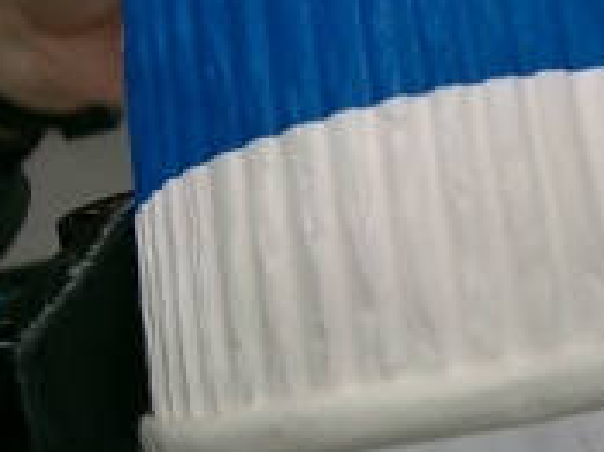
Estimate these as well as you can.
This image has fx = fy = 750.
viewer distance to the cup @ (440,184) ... 2.6 in.
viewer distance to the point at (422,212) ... 2.6 in.
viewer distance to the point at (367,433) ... 2.5 in.
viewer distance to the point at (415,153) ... 2.6 in.
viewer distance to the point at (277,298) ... 2.7 in.
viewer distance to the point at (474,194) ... 2.6 in.
